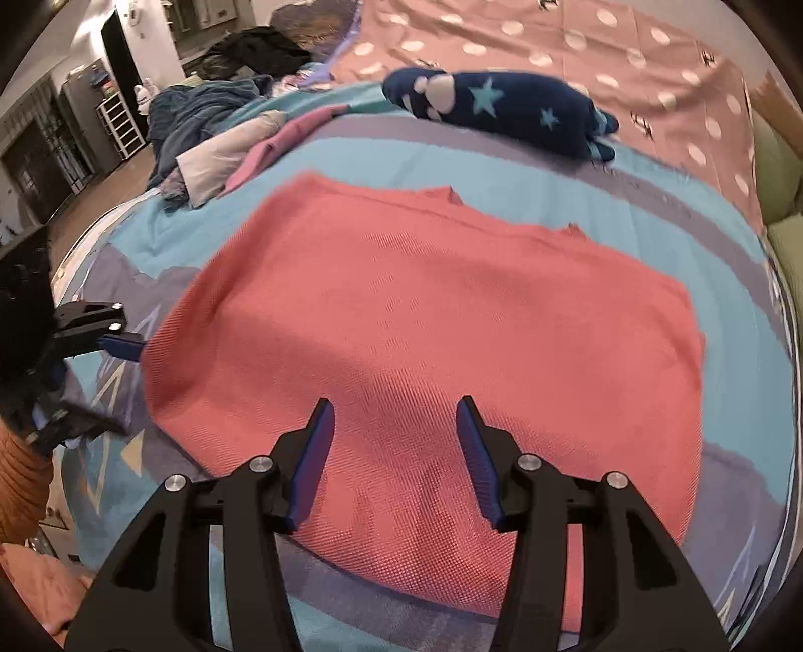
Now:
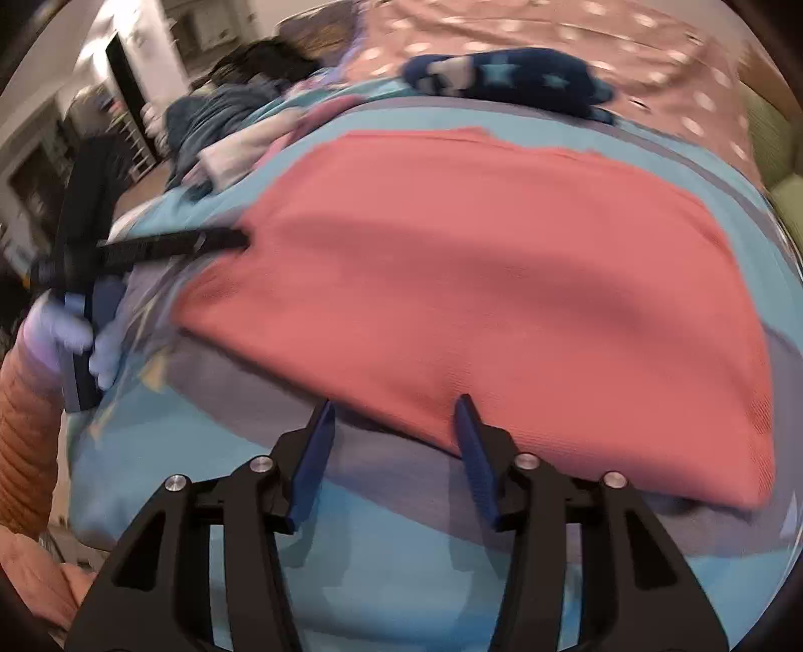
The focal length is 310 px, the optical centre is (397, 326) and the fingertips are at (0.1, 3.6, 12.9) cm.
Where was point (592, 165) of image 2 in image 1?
[567, 249]
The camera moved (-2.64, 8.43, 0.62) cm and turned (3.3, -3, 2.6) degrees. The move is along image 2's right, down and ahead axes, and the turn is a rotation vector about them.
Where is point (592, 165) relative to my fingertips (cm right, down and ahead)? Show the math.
Match in image 1: (567, 249)
Lens distortion: too large to triangulate
Depth by eye ≈ 19.6 cm
Right of the camera ≈ 16.5 cm
Down from the camera ≈ -13.6 cm
From the fingertips = (right, down, depth) − fingertips = (16.5, -13.6, 19.6) − (0.1, 3.6, 12.9) = (16.4, -17.2, 6.7) cm
Would the fingertips close on that exact spot? no
